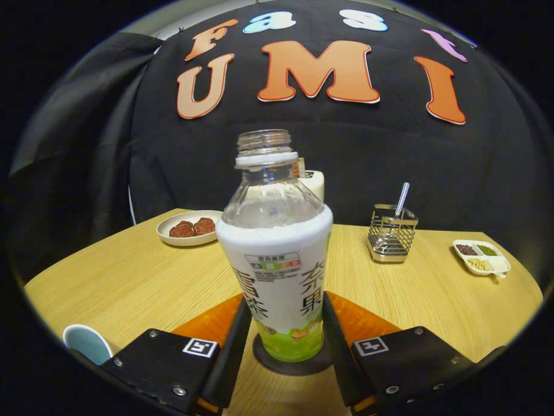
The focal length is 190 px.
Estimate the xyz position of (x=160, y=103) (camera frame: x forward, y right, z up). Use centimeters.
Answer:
(62.8, -52.7, 54.1)

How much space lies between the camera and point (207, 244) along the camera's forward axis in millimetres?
358

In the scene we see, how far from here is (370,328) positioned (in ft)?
0.26

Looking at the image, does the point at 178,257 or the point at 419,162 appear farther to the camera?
the point at 419,162

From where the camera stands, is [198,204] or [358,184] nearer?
[358,184]

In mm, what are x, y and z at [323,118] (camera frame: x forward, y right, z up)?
(440, 116, 263)

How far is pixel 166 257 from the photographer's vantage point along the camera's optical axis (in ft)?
1.05

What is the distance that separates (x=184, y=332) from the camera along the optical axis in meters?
0.08

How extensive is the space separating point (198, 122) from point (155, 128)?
0.28 m

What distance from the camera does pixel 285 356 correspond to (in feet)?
0.38

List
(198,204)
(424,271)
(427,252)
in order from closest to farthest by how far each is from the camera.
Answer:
(424,271) → (427,252) → (198,204)

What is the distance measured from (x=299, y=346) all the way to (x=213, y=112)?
2.260 feet

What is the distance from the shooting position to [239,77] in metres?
0.48

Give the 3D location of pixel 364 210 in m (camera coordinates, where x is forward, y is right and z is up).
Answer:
(0.476, 0.228, -0.007)

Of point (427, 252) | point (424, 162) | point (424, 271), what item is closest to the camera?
point (424, 271)

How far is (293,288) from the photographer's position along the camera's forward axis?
8.8 cm

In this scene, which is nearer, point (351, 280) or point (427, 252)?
point (351, 280)

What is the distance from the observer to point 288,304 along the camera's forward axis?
0.09m

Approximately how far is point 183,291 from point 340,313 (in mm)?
234

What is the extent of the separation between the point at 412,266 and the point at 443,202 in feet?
1.00

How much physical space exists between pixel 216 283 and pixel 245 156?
239 millimetres

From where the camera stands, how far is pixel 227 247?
8.5cm

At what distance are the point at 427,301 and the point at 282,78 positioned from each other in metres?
0.66
